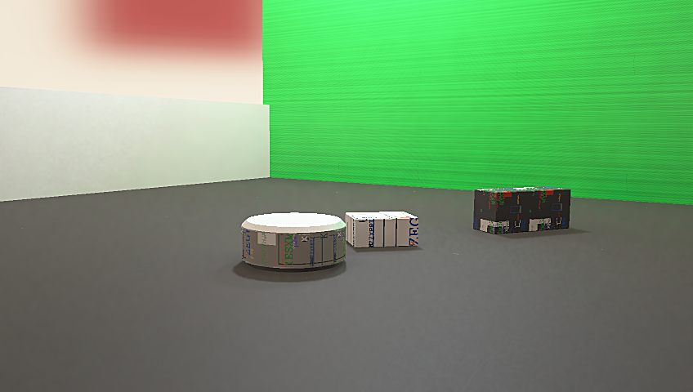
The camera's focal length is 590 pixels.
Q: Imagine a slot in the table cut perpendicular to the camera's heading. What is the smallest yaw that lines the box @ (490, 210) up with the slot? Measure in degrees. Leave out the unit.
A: 26
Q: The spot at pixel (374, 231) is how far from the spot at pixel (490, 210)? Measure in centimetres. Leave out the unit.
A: 15.5
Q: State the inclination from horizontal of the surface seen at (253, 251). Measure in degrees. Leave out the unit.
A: 90
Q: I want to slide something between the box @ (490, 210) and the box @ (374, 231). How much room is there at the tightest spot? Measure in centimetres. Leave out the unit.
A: 10.2
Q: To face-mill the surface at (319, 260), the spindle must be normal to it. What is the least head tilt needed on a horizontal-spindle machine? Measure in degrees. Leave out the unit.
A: 0
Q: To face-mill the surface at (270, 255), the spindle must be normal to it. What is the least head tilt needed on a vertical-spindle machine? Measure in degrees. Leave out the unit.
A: 90
